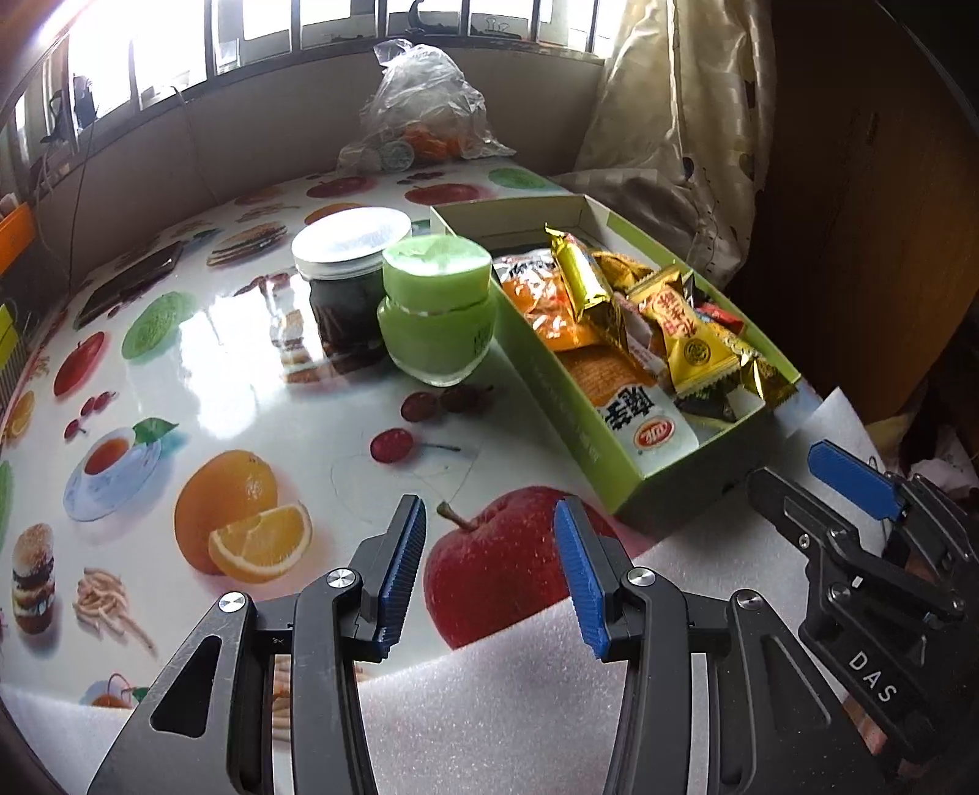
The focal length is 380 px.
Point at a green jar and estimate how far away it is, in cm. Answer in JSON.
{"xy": [436, 315], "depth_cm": 15.9}
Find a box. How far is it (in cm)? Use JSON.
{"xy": [654, 503], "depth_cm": 15.8}
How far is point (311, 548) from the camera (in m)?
0.138
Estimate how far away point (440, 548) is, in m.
0.144
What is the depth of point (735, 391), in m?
0.170
